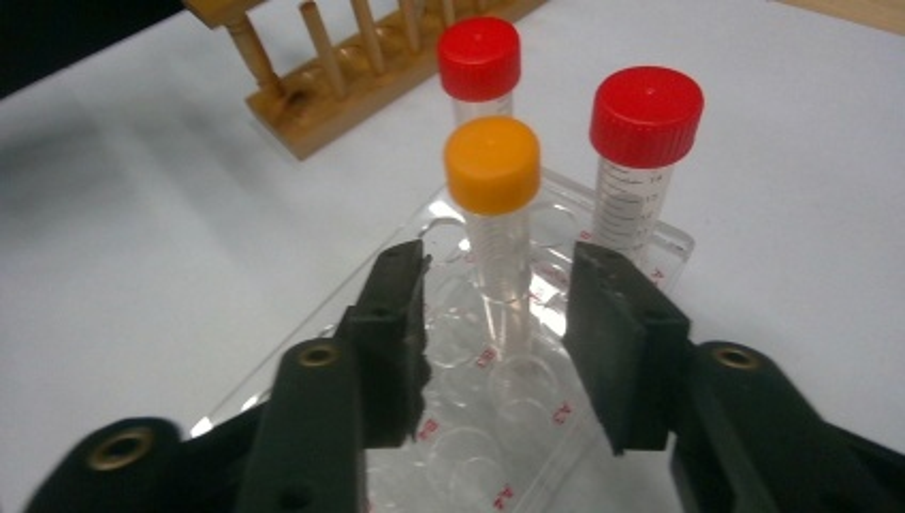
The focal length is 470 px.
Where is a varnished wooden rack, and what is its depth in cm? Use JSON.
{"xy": [310, 103], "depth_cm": 29.4}
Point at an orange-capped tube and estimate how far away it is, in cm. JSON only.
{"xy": [491, 154], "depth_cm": 9.7}
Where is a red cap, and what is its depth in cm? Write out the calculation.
Pixel: (649, 101)
Edges: (593, 106), (695, 127)
Apparent size = sqrt((695 - 593)**2 + (127 - 106)**2) = 104 px
Real size ~ 2.0 cm
Depth = focal length * real size / apparent size = 470 * 2.0 / 104 = 9.0 cm
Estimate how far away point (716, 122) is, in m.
0.26
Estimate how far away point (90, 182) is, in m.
0.30
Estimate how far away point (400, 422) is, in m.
0.08
